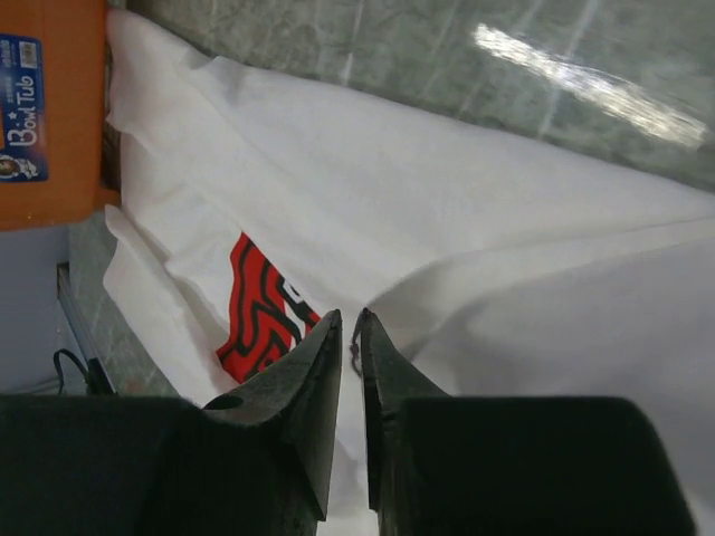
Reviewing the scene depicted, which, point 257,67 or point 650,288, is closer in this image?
point 650,288

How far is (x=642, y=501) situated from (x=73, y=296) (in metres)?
0.819

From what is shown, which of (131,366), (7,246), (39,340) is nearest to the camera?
(131,366)

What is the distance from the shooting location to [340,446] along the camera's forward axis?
0.783ft

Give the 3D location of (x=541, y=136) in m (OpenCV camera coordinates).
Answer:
(0.057, -0.042, 0.142)

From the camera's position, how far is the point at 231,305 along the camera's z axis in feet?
1.002

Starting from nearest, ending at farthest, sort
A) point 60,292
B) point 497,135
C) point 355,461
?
point 497,135
point 355,461
point 60,292

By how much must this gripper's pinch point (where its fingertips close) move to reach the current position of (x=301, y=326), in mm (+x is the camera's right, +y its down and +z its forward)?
(-32, 16, 103)

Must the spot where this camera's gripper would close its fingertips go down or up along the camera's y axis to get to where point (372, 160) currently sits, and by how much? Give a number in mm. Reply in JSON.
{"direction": "up", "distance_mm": 63}

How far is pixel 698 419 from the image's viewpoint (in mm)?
118

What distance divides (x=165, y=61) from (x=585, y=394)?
0.324 m

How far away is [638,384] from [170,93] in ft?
1.070

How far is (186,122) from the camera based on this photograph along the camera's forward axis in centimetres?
29.9

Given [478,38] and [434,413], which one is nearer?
[434,413]

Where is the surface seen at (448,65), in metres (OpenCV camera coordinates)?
(0.030, -0.074, 0.162)

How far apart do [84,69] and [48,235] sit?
442mm

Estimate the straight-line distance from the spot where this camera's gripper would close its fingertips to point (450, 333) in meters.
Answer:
0.042

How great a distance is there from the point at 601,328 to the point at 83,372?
694 millimetres

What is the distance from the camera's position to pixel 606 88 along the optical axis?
0.127 metres

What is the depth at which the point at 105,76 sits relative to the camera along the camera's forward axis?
37.2cm

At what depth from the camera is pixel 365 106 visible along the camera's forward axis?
0.610ft

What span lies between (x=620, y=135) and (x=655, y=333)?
0.057 m

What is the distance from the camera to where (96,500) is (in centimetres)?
3.1

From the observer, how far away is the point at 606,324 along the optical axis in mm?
130

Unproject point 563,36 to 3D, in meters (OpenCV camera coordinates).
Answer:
(0.060, -0.070, 0.133)

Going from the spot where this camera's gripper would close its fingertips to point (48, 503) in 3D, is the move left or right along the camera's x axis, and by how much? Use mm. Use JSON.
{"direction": "left", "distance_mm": 16}

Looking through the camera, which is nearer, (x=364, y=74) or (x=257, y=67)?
(x=364, y=74)
